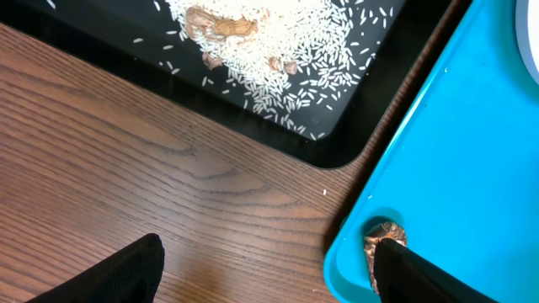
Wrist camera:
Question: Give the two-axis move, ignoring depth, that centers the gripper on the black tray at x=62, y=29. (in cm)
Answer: 13.7 cm to the left and 6.7 cm up, then it's aligned.

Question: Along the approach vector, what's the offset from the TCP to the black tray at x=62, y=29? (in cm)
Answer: Still 12.6 cm.

